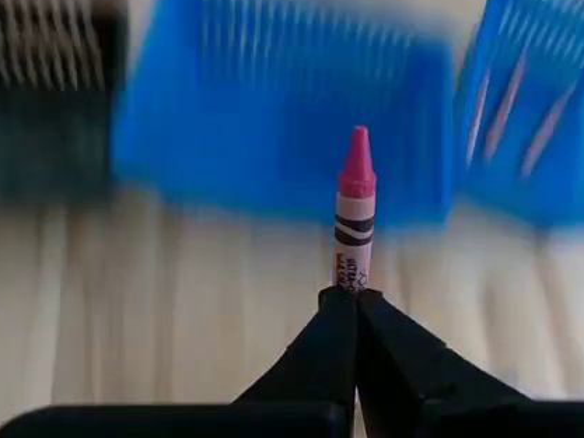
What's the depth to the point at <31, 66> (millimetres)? 246 mm.
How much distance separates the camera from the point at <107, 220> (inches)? 9.6 in.
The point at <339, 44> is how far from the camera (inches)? 9.8 in.
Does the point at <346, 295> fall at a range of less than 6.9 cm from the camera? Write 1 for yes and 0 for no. 0
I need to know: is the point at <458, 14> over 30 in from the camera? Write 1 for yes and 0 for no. 0
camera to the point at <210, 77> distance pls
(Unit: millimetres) 274 mm.
